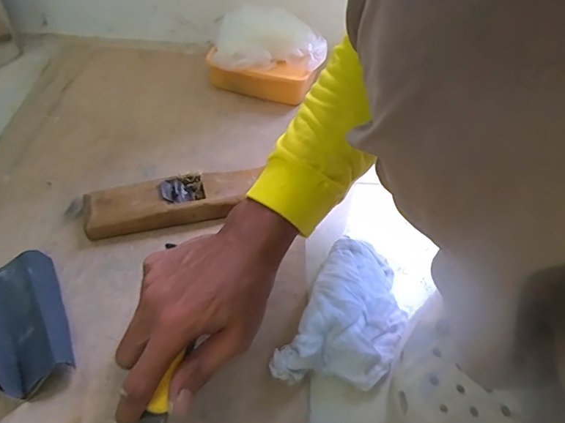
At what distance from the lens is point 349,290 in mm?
430

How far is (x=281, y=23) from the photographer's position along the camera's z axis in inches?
26.46

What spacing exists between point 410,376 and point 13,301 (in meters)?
0.36

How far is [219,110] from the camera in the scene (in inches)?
25.85

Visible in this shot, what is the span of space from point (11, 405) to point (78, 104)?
40.3 centimetres

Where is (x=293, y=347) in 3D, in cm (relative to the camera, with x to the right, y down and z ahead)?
(1.0, 11.8, 39.3)

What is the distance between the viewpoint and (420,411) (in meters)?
0.37

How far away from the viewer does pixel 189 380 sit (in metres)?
0.33

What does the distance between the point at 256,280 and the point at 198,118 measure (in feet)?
1.18

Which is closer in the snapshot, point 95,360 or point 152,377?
point 152,377

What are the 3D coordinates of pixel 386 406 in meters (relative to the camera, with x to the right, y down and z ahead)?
(0.093, 0.175, 0.404)

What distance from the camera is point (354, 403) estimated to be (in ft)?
1.34

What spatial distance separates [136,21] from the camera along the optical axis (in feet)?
2.45

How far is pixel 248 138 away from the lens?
620mm

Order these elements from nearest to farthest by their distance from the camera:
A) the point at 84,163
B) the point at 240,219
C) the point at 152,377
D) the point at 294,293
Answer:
the point at 152,377 < the point at 240,219 < the point at 294,293 < the point at 84,163

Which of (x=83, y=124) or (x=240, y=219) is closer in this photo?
(x=240, y=219)

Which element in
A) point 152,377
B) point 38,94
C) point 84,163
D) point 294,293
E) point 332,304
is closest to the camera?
point 152,377

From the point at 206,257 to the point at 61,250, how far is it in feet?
0.69

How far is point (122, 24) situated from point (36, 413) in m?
0.60

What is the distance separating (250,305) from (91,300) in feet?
0.62

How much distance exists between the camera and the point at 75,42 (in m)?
0.74

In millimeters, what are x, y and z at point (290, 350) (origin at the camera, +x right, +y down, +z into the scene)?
(7, 121, 395)

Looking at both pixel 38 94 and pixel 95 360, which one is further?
pixel 38 94
